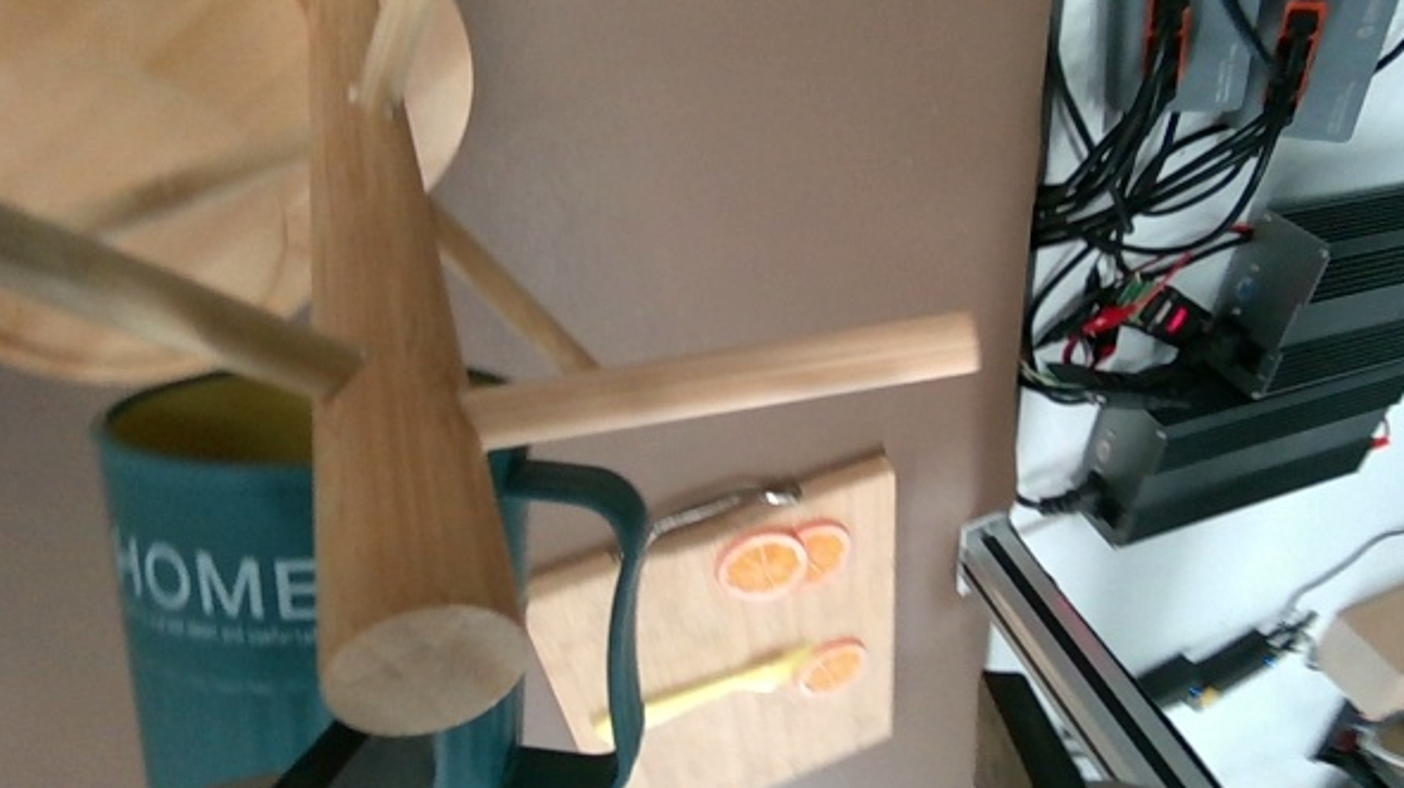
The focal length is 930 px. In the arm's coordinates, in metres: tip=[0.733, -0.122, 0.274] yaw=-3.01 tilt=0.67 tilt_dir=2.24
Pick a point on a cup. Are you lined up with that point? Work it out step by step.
Cup: pixel (220, 627)
Spot straight below the gripper: (625, 534)
Offset right in the image ≈ -0.074 m
Offset up in the image ≈ 0.022 m (as if seen from straight overhead; perspective puts the point's pixel below the landing spot)
Image right, in the arm's axes = (cos(yaw), sin(yaw)) = (cos(-3.01), sin(-3.01)) = (-0.991, -0.131)
Image up, in the arm's axes = (-sin(yaw), cos(yaw)) = (0.131, -0.991)
Move = offset right × image right + offset up × image up = -0.074 × (-0.991, -0.131) + 0.022 × (0.131, -0.991) = (0.076, -0.012) m
Target = tip + move = (0.733, -0.122) + (0.076, -0.012) = (0.809, -0.134) m
Distance to move = √(0.076² + (-0.012)²) = 0.077 m
Lined up (within 0.02 m)? 0.077 ≥ 0.02, so no
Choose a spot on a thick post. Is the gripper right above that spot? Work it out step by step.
Thick post: pixel (393, 436)
Spot straight below the gripper: (625, 534)
Offset right in the image ≈ -0.036 m
Offset up in the image ≈ 0.065 m
Image right, in the arm's axes = (cos(yaw), sin(yaw)) = (cos(-3.01), sin(-3.01)) = (-0.991, -0.131)
Image up, in the arm's axes = (-sin(yaw), cos(yaw)) = (0.131, -0.991)
Move = offset right × image right + offset up × image up = -0.036 × (-0.991, -0.131) + 0.065 × (0.131, -0.991) = (0.044, -0.060) m
Target = tip + move = (0.733, -0.122) + (0.044, -0.060) = (0.777, -0.182) m
Distance to move = √(0.044² + (-0.060)²) = 0.074 m
Lined up (within 0.02 m)? 0.074 ≥ 0.02, so no
